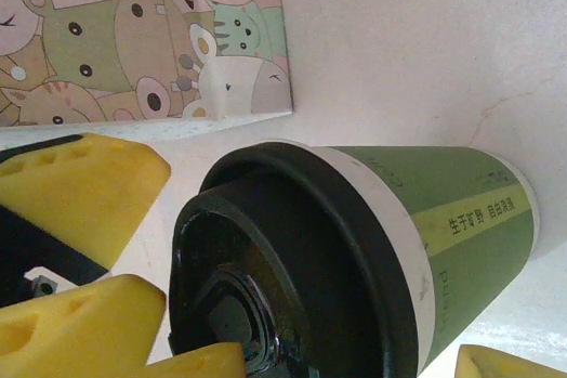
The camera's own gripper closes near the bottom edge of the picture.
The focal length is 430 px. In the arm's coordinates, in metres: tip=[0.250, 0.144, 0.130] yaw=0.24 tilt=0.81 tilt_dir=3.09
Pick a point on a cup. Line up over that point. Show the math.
Cup: at (465, 239)
Where the gripper would land: (350, 364)
Error right in the picture ≈ -0.001 m
Error up in the picture ≈ 0.017 m
Picture right, in the arm's axes = (cos(yaw), sin(yaw)) = (cos(0.24), sin(0.24)) = (0.971, 0.238)
Picture up, in the arm's axes = (-sin(yaw), cos(yaw)) = (-0.238, 0.971)
Move = error right * picture right + error up * picture up = -0.001 * (0.971, 0.238) + 0.017 * (-0.238, 0.971) = (-0.005, 0.016) m
Target = tip + move = (0.250, 0.144) + (-0.005, 0.016) = (0.245, 0.160) m
Distance to move = sqrt((-0.005)^2 + 0.016^2) = 0.017 m
Already lined up (within 0.02 m)? 0.017 < 0.02, so yes
